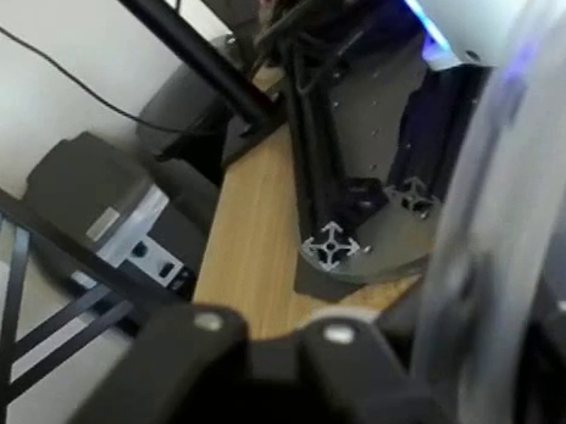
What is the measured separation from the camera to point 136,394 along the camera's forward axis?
0.11m

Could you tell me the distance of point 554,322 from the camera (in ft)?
0.44

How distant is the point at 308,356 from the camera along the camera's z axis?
11.8 centimetres

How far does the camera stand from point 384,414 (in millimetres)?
103

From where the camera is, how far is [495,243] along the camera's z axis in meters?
0.13

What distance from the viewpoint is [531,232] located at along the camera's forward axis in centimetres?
13.1

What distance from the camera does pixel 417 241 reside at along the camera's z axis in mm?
531

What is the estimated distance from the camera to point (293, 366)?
0.398 ft

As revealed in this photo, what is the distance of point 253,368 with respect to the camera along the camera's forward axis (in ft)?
0.38
